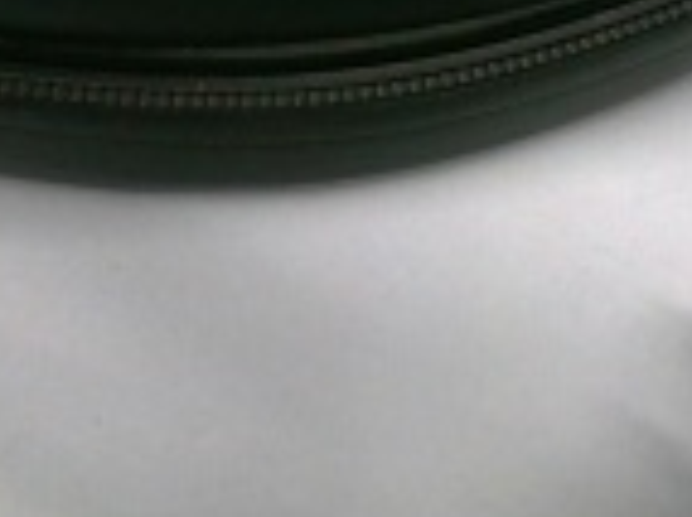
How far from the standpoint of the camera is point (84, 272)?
12.4 centimetres

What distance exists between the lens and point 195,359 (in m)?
0.122

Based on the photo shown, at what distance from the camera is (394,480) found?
0.121 metres

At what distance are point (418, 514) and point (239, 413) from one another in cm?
2.2

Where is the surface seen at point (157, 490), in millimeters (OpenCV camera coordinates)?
(-21, 26, 116)

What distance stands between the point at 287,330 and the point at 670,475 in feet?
0.149

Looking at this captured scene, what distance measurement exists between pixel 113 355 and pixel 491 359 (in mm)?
44

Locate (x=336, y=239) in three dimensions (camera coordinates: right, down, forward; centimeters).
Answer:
(-0.2, -0.2, 13.2)

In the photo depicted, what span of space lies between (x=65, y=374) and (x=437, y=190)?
0.052 metres

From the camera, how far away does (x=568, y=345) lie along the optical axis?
13.2 centimetres

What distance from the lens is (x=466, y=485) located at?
123 millimetres

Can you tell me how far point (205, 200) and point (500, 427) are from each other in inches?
1.73

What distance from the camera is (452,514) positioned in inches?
4.77

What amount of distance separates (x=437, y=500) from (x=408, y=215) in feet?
0.115

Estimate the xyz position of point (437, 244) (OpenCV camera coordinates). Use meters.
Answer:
(0.010, -0.002, 0.134)

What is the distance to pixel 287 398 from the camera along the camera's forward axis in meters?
0.123

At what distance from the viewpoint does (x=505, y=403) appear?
127 millimetres

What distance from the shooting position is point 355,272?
0.429ft
